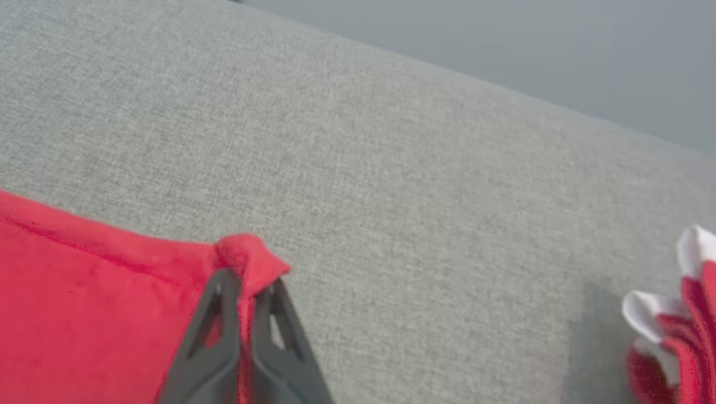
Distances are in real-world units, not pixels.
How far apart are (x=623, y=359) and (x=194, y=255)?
158 mm

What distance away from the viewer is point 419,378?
0.159m

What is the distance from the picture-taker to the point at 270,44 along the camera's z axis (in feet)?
0.825

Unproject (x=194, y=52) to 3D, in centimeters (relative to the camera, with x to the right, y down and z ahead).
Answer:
(-7.6, -7.0, 22.7)

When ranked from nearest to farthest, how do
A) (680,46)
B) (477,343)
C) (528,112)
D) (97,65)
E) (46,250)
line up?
(46,250) → (477,343) → (97,65) → (528,112) → (680,46)

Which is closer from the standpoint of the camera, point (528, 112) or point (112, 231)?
point (112, 231)

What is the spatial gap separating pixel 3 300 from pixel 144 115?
9.5 centimetres

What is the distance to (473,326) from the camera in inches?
7.06

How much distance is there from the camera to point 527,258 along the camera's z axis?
21.0cm

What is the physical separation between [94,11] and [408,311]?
0.198 m

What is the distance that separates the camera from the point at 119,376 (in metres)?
0.116

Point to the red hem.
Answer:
(246,254)

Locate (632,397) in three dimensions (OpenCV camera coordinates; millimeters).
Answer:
(94, 68, 184)

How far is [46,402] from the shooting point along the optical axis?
0.349ft

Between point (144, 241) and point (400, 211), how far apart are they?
0.330 feet

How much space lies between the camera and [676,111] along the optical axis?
1.930ft

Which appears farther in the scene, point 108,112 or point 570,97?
point 570,97

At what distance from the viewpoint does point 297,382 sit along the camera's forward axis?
0.233ft
